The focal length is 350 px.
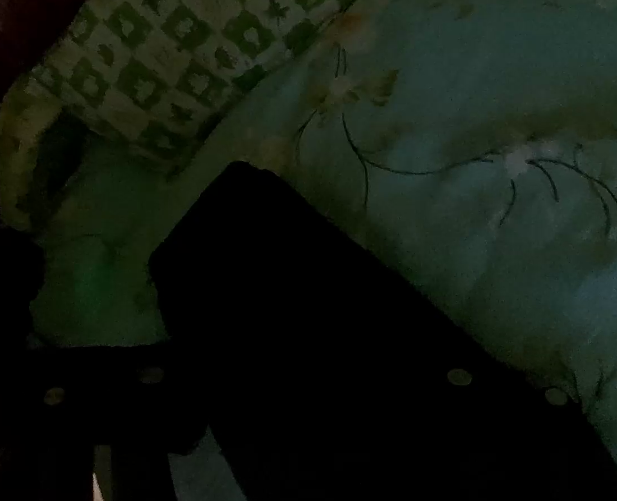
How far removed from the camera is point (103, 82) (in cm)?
26.8

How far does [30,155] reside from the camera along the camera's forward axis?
30.1 centimetres

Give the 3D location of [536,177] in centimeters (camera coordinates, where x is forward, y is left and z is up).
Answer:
(14.7, -11.7, 3.5)

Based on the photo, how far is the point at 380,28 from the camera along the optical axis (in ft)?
0.817

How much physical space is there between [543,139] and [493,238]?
6.7 centimetres

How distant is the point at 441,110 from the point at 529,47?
0.080 meters

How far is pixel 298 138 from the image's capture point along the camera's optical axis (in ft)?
0.861

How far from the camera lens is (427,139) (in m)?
0.196

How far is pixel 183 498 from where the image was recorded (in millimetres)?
190

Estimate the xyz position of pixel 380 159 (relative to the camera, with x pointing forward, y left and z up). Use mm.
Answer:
(211, -46, 57)

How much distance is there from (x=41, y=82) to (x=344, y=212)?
330mm

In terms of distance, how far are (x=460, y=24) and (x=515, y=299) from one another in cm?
19.9

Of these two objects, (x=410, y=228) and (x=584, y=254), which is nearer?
(x=584, y=254)

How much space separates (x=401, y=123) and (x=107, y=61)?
0.917 ft

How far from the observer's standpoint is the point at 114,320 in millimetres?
242

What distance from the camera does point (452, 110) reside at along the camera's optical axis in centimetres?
19.3

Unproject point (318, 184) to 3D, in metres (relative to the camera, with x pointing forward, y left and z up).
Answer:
(0.235, -0.007, 0.045)

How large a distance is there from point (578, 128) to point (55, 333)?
43.6 centimetres

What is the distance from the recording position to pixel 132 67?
10.78 inches

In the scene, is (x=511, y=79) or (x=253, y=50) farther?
(x=253, y=50)

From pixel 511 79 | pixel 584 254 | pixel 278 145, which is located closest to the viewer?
pixel 584 254

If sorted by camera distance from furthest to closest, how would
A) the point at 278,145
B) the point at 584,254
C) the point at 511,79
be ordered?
the point at 278,145, the point at 511,79, the point at 584,254

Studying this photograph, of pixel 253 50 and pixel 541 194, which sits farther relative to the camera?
pixel 253 50
